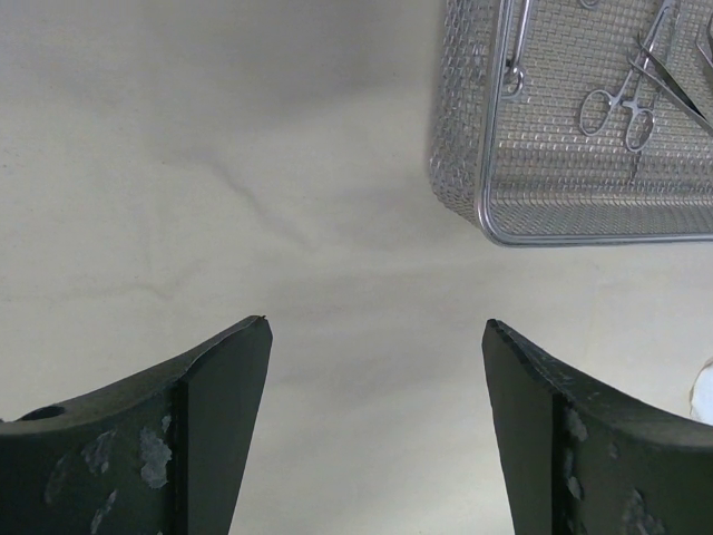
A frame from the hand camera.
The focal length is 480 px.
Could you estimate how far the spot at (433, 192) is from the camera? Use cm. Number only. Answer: 26.5
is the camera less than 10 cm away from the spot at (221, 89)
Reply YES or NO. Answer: NO
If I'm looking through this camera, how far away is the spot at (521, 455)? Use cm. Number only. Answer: 10.1
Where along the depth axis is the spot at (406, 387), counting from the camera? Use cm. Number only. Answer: 32.9
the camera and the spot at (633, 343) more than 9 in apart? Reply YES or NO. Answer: YES
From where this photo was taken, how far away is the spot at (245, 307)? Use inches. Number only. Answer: 10.7
